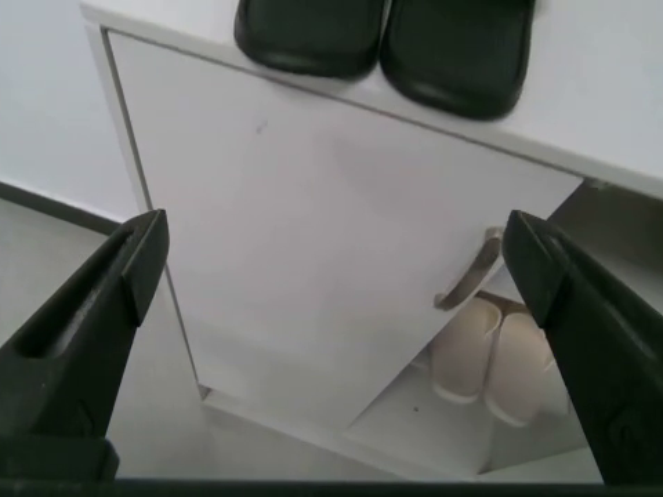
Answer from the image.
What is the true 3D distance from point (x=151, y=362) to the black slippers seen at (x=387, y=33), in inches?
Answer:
31.9
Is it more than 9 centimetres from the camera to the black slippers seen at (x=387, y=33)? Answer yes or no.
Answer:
Yes
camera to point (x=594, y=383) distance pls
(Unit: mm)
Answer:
92
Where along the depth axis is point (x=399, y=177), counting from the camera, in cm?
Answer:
26.5
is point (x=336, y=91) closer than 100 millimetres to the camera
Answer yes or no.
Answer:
No
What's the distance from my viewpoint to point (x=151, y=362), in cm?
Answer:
86.3
